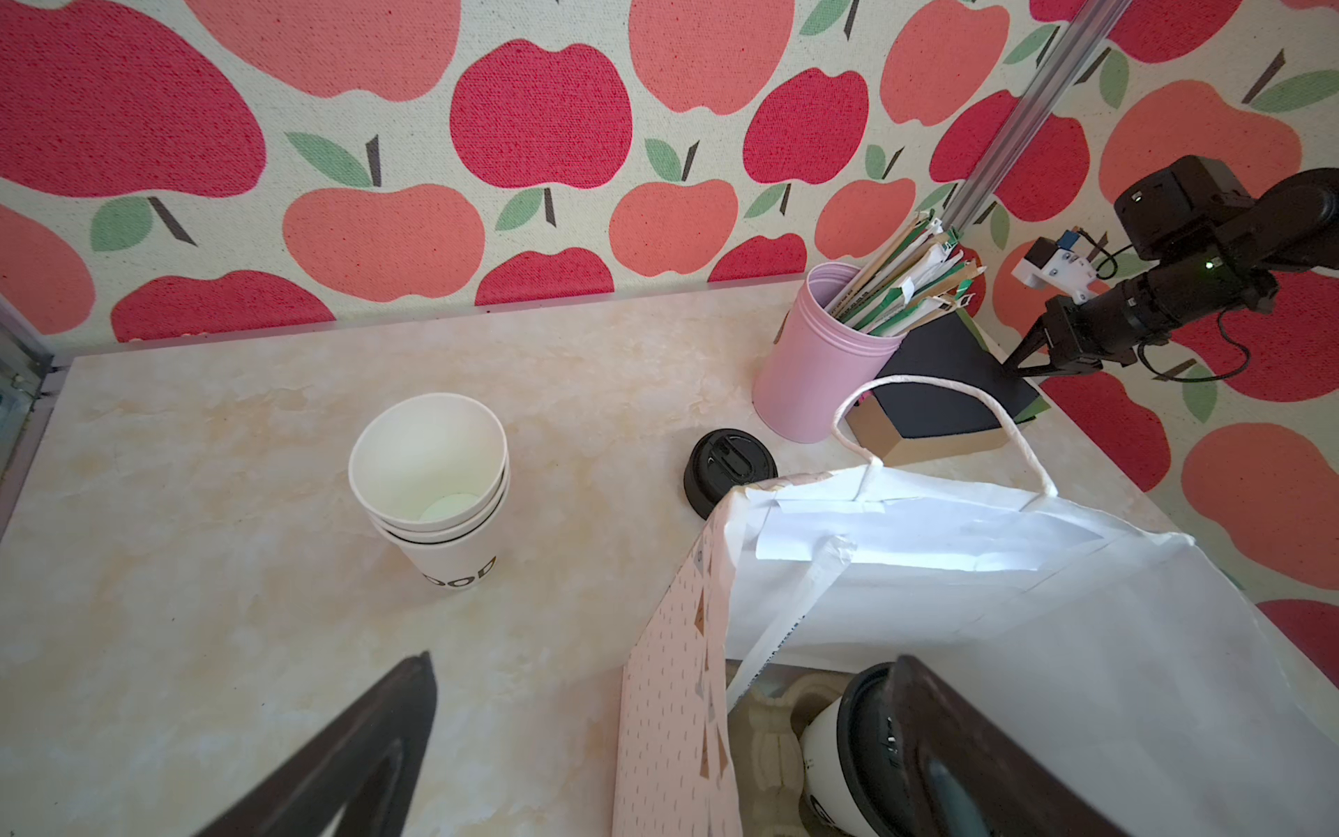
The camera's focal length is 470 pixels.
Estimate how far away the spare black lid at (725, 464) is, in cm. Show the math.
Real span ≈ 9.0 cm
Edges: (683, 490), (761, 443)
Span in the image = √((761 − 683)² + (490 − 443)²) = 91 px
Distance from the camera = focal length × real span ÷ span in the image = 470 × 9.0 ÷ 91 = 46.5 cm
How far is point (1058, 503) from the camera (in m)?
0.195
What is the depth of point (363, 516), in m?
0.400
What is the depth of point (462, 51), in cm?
41.4
